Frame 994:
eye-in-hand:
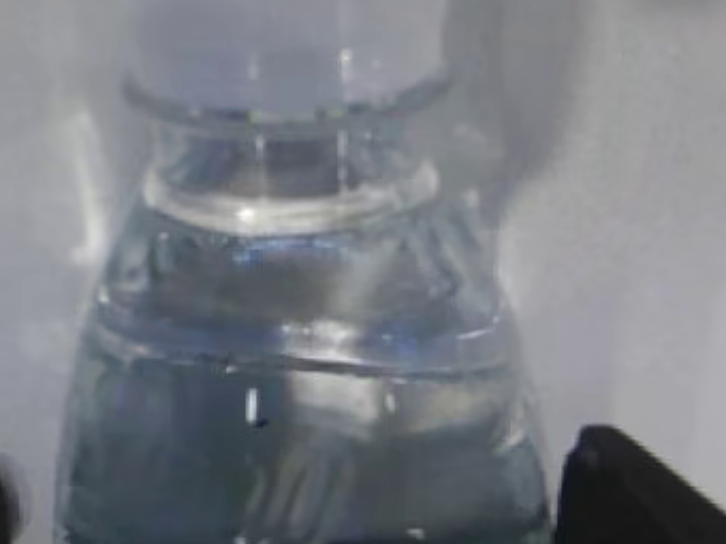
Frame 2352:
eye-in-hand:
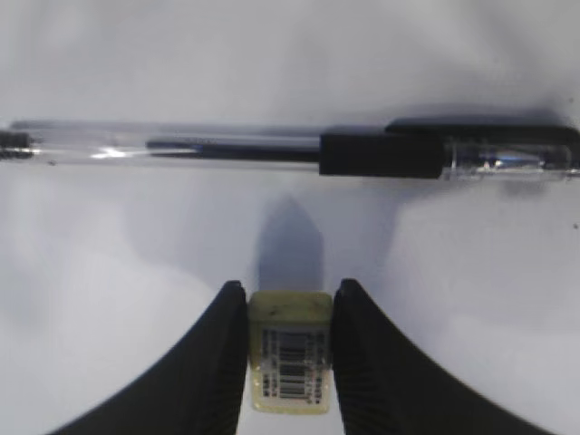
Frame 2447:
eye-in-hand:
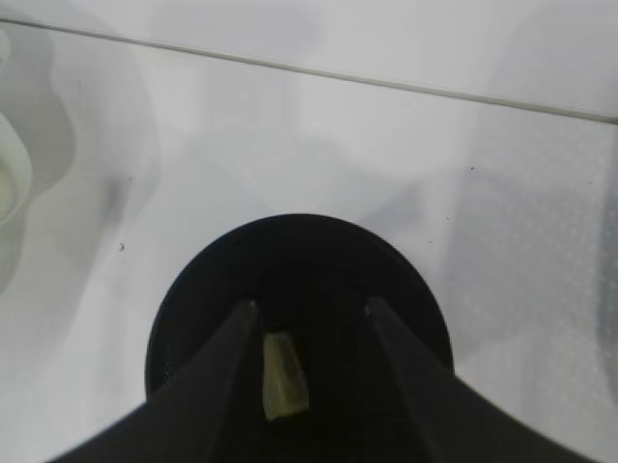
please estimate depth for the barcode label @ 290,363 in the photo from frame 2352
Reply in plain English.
It's roughly 114 mm from the lens.

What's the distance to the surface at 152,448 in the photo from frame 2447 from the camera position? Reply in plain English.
62 mm, roughly.

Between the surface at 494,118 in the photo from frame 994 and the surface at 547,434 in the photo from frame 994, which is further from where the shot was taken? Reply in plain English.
The surface at 547,434 in the photo from frame 994 sits farther back.

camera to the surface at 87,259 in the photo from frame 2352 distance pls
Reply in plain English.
129 mm, roughly.

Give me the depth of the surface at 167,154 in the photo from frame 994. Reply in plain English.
That's 136 mm.

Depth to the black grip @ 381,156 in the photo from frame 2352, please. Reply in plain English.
Roughly 108 mm from the viewpoint.

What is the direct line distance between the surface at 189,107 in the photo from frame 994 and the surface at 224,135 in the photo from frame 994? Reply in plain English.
Around 6 mm.

